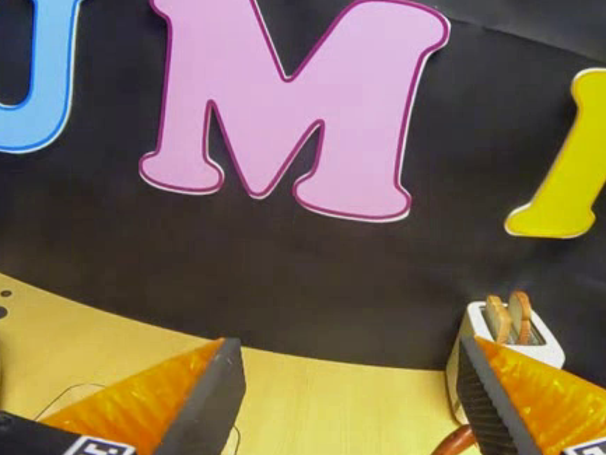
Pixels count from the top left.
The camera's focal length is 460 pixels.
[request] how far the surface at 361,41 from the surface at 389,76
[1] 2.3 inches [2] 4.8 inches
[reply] 1
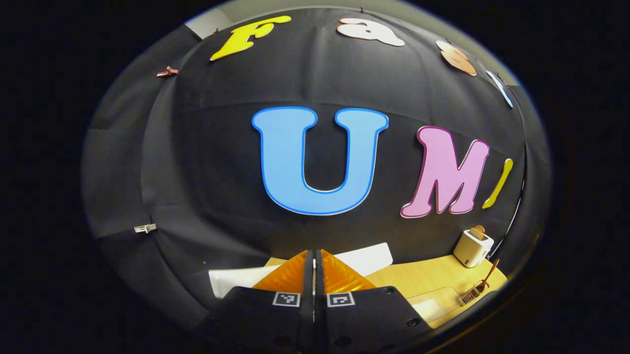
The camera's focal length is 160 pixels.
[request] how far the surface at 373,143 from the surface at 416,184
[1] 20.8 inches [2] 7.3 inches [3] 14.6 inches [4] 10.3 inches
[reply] 2
